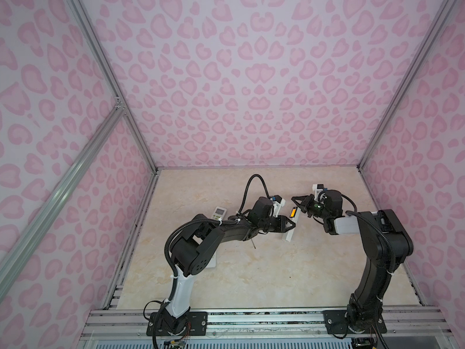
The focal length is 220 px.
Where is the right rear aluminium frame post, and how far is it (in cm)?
(439, 19), 72.7 cm
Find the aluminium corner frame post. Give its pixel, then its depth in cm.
(82, 18), 70.4 cm
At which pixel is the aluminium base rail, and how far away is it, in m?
(425, 322), 0.764 m
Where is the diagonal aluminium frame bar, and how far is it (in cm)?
(29, 234), 53.5 cm
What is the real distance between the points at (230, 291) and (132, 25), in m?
1.015
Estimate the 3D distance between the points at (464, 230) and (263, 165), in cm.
86.5
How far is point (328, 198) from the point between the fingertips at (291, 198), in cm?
19.8
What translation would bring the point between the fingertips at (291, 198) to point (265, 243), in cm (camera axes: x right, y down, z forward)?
-12.1, 19.2, -4.8
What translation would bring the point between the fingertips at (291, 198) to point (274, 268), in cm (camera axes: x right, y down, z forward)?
-9.0, 27.5, -10.8
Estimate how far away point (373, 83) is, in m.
0.916
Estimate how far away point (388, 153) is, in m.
1.056
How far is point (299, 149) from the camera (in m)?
1.182
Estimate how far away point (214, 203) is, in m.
1.071
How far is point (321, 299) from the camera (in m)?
0.810
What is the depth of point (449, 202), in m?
0.753
